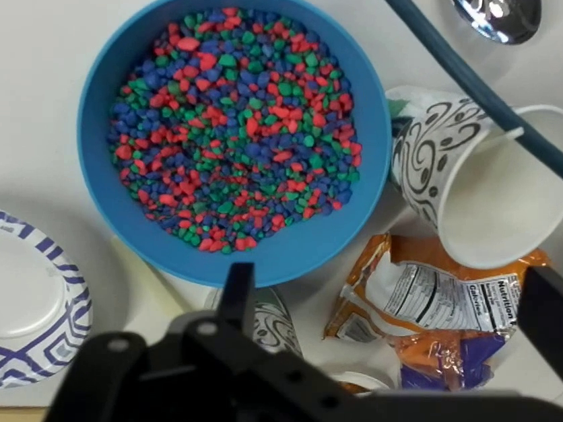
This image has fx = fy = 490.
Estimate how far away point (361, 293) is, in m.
0.364
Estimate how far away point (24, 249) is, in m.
0.362
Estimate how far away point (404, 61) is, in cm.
32.7
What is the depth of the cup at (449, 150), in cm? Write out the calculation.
True size ≈ 12.7 cm
Opposite edges: (395, 88), (534, 248)
Apparent size = √((534 − 395)² + (248 − 88)²) = 212 px
Distance from the camera = focal length × true size ÷ apparent size = 490 × 12.7 ÷ 212 = 29.4 cm
